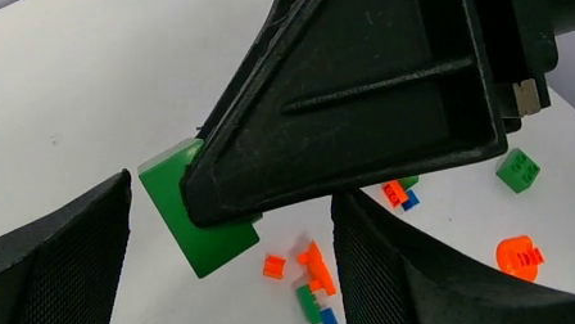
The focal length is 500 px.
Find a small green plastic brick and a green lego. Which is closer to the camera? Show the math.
Small green plastic brick: pixel (516, 171), depth: about 53.8 cm
Green lego: pixel (308, 301), depth: about 41.1 cm
Comparison: 41.1 < 53.8
Answer: green lego
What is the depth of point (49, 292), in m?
0.090
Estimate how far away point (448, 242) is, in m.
0.494
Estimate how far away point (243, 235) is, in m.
0.133
